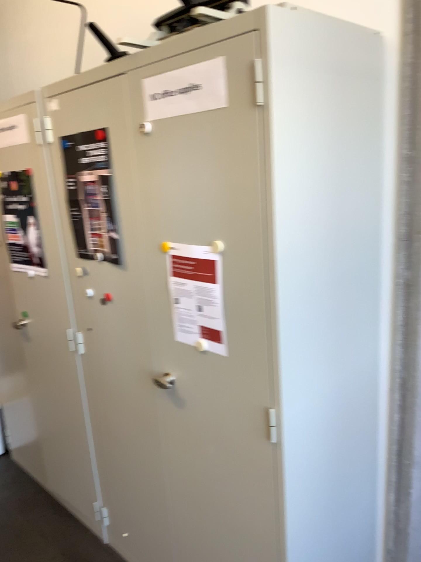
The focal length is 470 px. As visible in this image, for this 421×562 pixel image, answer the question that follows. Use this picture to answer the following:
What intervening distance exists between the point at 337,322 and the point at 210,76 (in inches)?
27.6

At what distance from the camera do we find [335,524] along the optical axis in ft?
4.60

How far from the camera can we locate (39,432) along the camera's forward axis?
2.46 meters

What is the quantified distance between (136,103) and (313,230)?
0.62m

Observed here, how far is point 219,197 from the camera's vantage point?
1.13m

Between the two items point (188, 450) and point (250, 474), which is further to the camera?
point (188, 450)

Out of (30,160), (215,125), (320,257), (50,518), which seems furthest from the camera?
(50,518)

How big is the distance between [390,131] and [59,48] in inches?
76.0

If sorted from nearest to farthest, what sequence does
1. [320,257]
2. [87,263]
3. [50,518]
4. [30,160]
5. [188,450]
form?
[320,257] < [188,450] < [87,263] < [30,160] < [50,518]

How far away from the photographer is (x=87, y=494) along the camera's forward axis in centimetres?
215

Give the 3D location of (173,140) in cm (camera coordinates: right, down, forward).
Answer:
(-9, -35, 121)

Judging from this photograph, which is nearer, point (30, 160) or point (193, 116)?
point (193, 116)

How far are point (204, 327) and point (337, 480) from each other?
24.8 inches

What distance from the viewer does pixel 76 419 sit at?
2084mm

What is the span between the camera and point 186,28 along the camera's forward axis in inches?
56.8

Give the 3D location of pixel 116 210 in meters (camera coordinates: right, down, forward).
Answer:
(-0.30, -0.21, 1.50)

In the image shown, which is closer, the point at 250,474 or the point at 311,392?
the point at 311,392

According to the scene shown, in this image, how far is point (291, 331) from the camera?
1118 mm

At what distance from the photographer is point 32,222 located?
1956 millimetres

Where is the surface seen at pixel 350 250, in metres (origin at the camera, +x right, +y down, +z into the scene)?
(0.38, -0.07, 1.27)

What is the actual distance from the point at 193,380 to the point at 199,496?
42 cm

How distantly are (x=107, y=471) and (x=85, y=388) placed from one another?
14.8 inches

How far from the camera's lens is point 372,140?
4.17 ft
